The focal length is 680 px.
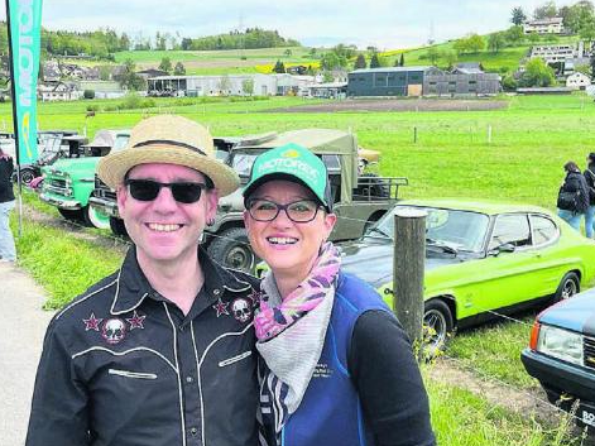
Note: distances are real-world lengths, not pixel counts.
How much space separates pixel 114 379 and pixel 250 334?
38 centimetres

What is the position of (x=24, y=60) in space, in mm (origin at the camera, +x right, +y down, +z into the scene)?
(-4234, -2527, 10598)

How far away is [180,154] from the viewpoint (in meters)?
1.86

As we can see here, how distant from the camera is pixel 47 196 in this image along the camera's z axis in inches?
565

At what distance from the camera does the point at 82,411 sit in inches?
68.3

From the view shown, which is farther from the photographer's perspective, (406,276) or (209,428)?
(406,276)

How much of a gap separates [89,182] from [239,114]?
2302 inches

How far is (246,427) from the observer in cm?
183

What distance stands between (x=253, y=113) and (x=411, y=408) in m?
72.7

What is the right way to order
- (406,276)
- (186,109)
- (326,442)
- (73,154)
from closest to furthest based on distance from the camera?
1. (326,442)
2. (406,276)
3. (73,154)
4. (186,109)

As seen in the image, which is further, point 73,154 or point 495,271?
point 73,154

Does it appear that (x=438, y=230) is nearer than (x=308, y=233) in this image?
No

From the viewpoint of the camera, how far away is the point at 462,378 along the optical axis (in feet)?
19.7

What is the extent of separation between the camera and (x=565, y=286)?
800 centimetres

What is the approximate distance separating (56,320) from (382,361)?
849 mm

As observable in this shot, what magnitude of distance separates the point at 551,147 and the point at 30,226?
27.3m

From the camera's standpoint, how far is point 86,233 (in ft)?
43.6

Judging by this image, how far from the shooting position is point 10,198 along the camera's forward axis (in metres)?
10.00

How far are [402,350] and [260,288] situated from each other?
1.72 feet

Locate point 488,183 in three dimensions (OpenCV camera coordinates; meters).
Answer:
(5.71, -1.17, 20.62)

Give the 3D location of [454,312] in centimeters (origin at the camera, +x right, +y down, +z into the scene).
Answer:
(151, 87, 663)

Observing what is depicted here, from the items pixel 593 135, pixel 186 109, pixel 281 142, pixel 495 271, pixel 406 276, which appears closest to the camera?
pixel 406 276

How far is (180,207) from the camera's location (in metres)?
1.90
